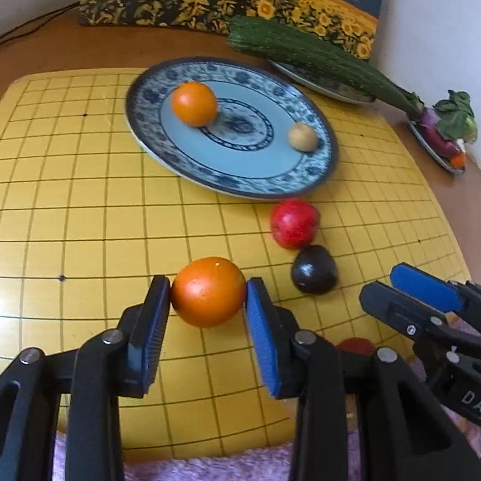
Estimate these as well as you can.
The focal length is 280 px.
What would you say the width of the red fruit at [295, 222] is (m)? Roughly 0.028 m
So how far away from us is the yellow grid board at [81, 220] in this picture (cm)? Roughly 15.1 cm
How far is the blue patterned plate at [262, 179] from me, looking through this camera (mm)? Roughly 187 mm
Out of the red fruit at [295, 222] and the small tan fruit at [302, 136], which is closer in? The red fruit
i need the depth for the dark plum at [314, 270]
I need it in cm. Roughly 13.9 cm
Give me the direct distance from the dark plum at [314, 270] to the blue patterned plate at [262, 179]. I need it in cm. Roughly 7.5 cm
